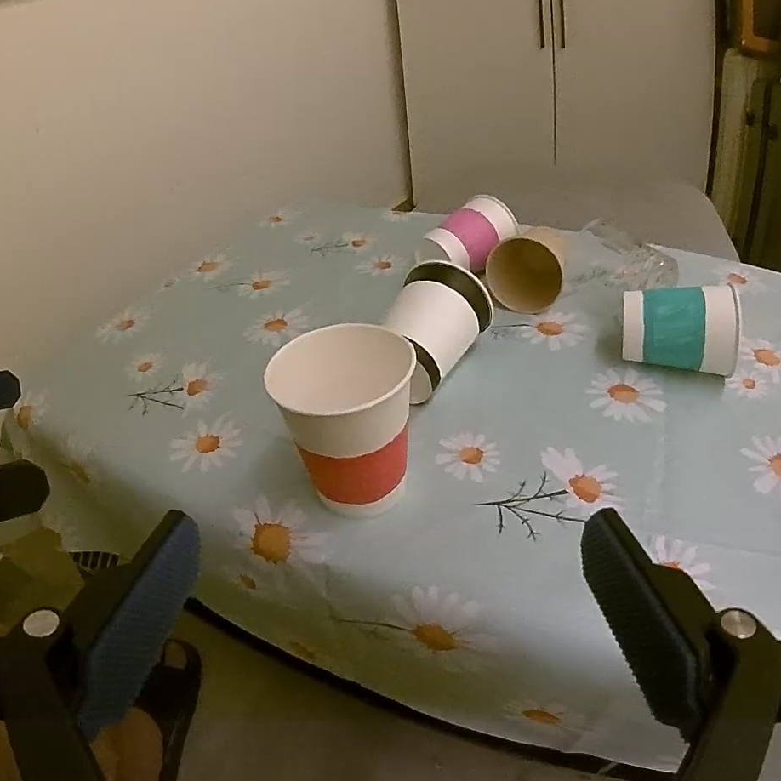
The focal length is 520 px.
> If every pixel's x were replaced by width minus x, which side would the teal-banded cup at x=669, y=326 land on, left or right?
Left.
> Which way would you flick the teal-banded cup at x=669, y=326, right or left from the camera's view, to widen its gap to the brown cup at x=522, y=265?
Right.
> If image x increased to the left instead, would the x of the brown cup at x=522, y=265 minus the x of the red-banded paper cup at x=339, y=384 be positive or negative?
Negative.
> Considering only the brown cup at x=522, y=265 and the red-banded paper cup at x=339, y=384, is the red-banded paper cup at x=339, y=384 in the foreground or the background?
The foreground.
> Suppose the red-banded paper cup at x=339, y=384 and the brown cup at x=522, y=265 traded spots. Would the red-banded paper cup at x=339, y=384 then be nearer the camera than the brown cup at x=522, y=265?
No.
